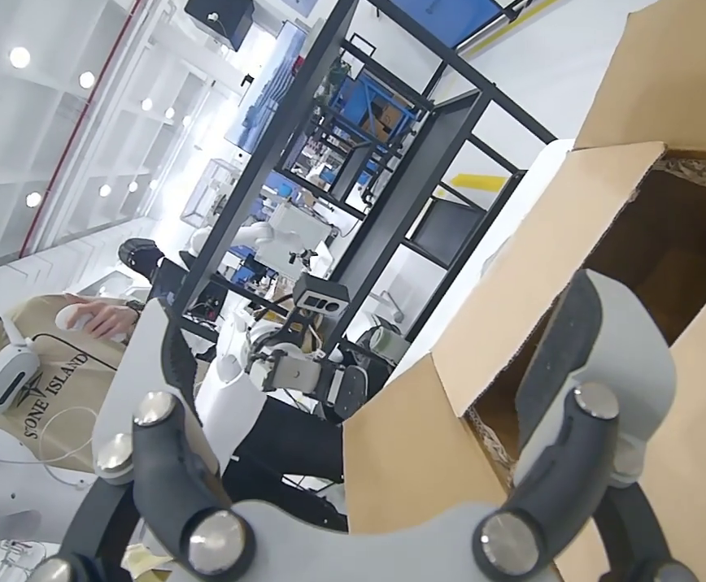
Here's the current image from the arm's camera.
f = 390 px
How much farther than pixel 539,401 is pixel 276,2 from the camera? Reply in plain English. Roughly 2913 mm.
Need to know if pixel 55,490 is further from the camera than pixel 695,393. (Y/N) Y.
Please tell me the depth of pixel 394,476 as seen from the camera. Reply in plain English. Close to 315 mm.
